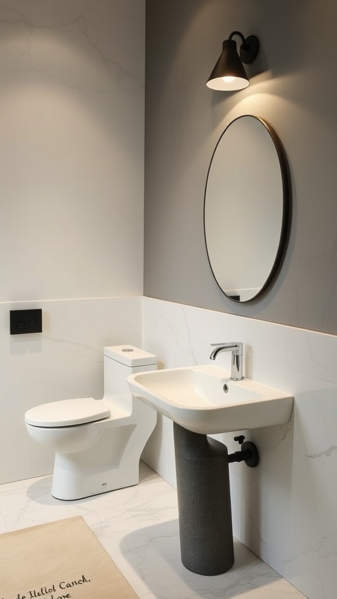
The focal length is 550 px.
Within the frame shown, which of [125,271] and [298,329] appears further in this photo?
[125,271]

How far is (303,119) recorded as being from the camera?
1862mm

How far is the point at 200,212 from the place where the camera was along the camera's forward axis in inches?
101

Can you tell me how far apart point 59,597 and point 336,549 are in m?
0.95

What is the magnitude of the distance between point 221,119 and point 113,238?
1.00 m

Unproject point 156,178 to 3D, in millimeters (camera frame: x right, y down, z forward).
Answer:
(-65, -662, 2988)

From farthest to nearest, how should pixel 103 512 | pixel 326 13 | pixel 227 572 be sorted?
1. pixel 103 512
2. pixel 227 572
3. pixel 326 13

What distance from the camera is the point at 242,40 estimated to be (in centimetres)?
213

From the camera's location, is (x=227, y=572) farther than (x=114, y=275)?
No

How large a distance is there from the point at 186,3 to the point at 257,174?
1093 millimetres

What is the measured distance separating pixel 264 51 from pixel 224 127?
1.20ft

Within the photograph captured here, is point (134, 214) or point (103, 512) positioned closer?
point (103, 512)

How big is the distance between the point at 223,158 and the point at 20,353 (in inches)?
56.1

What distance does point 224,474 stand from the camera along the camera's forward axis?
205 centimetres

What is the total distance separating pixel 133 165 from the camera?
310cm

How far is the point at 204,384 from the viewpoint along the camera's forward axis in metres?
2.32

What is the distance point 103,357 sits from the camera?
121 inches

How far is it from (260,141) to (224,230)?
0.42 m

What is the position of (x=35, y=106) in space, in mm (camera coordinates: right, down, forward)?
(-678, -985, 2789)

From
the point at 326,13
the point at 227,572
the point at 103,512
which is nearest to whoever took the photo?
the point at 326,13

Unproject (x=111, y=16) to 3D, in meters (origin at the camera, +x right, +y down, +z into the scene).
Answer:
(-0.31, -1.52, 2.95)

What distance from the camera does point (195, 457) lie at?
2016 mm

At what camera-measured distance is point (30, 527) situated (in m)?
2.37
